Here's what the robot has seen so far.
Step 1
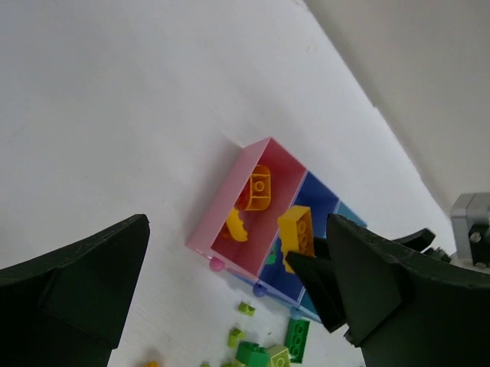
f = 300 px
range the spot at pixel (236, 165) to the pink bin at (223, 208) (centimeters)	8
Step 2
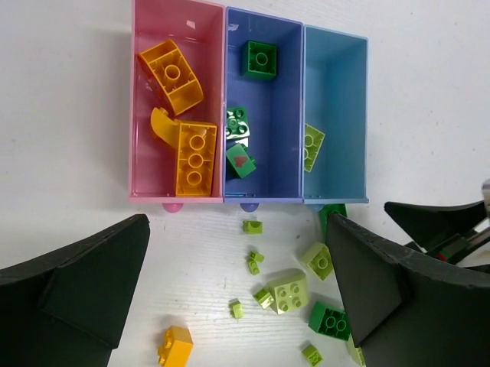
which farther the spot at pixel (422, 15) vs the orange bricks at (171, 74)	spot at pixel (422, 15)
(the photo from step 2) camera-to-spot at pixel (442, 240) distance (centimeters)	30
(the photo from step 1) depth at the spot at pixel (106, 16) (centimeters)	36
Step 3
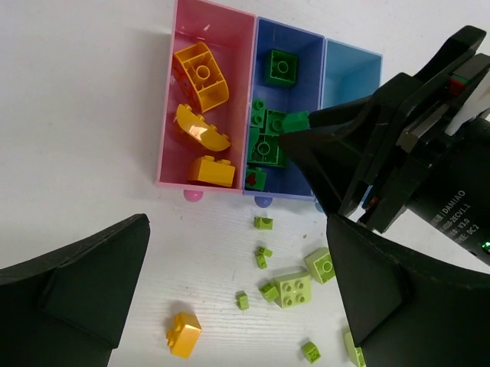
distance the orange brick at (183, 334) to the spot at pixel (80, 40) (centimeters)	31
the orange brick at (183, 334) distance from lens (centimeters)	29
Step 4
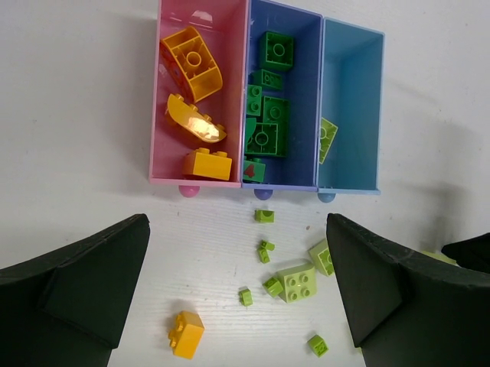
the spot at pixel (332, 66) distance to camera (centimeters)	36
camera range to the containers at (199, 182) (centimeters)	24
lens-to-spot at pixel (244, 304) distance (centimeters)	33
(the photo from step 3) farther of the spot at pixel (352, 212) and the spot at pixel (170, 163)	spot at pixel (170, 163)
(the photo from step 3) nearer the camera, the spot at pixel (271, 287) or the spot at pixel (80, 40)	spot at pixel (80, 40)
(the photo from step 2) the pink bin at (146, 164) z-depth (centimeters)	29
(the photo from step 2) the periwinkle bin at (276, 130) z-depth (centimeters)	32
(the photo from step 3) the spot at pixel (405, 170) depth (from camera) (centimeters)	13
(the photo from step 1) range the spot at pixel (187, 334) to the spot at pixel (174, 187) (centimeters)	19
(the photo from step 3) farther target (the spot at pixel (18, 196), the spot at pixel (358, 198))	spot at pixel (18, 196)
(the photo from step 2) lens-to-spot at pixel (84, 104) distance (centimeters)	28
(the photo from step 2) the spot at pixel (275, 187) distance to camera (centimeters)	32
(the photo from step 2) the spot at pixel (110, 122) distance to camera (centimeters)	29
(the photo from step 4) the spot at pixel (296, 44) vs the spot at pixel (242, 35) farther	spot at pixel (296, 44)
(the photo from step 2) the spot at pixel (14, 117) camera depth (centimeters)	26
